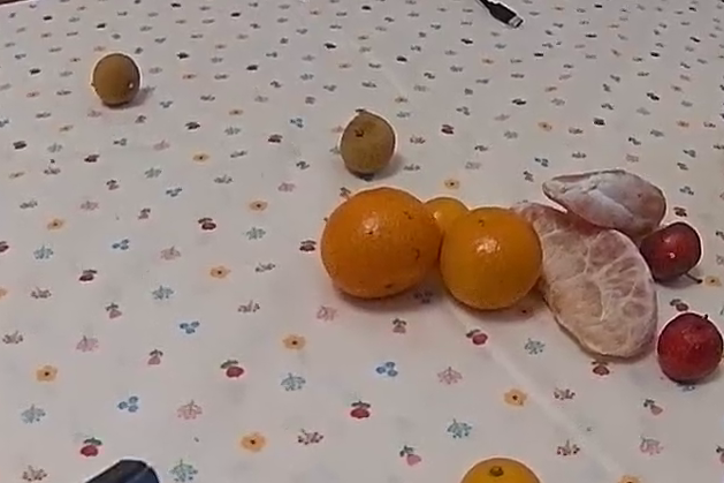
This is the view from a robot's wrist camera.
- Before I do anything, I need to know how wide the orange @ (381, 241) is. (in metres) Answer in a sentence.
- To grasp the orange @ (381, 241), the gripper must open about 0.044 m.
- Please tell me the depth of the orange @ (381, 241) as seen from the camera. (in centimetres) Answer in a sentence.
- The range from the camera to the orange @ (381, 241) is 30.7 cm.
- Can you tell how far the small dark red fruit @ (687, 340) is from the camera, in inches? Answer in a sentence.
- The camera is separated from the small dark red fruit @ (687, 340) by 11.9 in.
